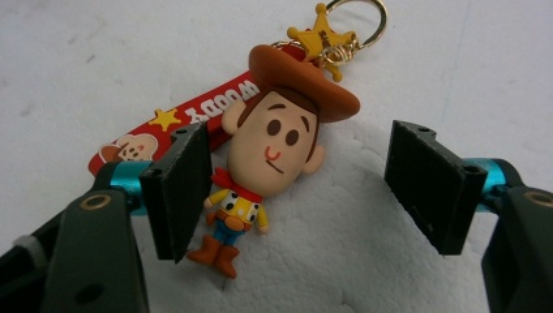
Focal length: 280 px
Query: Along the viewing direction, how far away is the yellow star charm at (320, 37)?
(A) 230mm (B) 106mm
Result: (B)
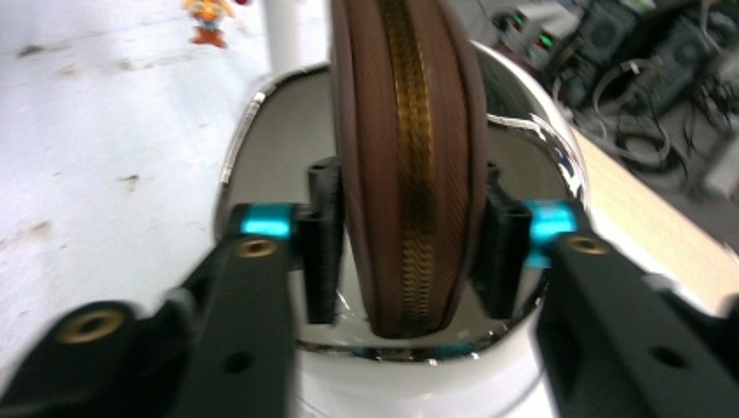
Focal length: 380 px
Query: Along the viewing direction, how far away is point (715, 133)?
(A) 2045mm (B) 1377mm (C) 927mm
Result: (B)
